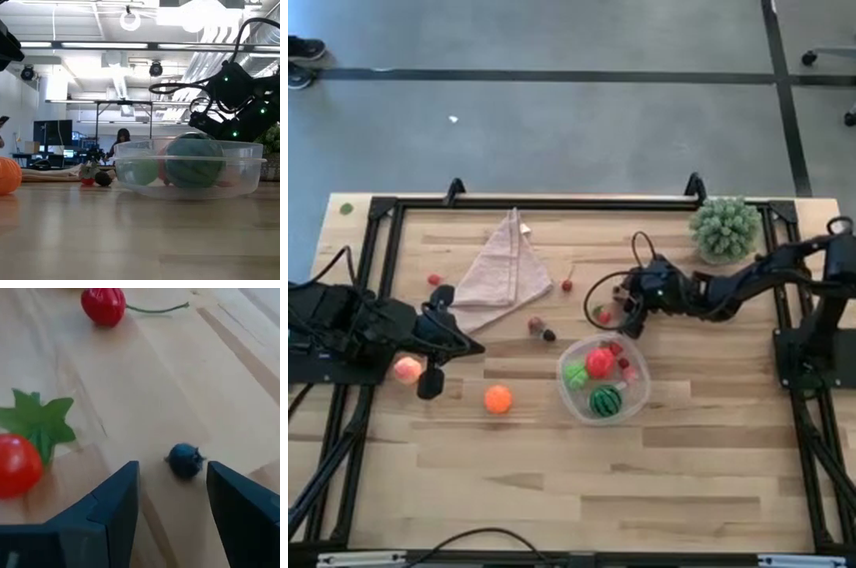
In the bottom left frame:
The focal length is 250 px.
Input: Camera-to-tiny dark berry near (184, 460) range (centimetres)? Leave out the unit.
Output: 11.0
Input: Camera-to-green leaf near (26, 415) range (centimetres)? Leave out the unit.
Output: 11.4
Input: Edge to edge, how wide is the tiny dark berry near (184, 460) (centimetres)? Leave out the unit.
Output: 1.6
